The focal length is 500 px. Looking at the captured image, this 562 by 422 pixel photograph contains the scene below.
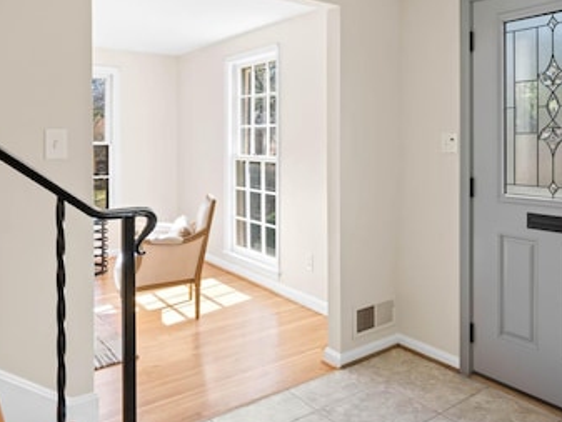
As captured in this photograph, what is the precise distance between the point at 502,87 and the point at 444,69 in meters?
0.45

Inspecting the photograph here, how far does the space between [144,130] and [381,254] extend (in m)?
3.95

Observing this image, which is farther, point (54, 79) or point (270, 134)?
point (270, 134)

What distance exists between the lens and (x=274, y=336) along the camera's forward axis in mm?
3796

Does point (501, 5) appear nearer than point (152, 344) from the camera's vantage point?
Yes

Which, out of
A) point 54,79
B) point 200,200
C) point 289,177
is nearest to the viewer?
point 54,79

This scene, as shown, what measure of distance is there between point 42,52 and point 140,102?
4.17m

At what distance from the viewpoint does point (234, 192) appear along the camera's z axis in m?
5.61

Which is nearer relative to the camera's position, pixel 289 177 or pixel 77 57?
pixel 77 57

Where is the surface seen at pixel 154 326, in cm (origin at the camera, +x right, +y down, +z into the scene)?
(-90, 84, 414)

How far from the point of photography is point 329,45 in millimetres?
3095

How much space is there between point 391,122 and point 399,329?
4.63 feet

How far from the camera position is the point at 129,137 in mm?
6252

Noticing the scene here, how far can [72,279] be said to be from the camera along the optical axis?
92.8 inches

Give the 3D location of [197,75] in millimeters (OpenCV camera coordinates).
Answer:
(-929, -1588, 6035)

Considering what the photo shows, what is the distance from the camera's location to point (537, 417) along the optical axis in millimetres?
2425

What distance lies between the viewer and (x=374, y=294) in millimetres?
3334

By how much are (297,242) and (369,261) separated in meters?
1.32

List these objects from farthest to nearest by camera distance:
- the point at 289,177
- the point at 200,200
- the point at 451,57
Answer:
the point at 200,200, the point at 289,177, the point at 451,57

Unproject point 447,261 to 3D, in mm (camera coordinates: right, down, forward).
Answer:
(1039, 312, 3026)

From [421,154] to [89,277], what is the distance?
1.95m

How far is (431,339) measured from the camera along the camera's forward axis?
320cm

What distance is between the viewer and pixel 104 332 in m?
4.05
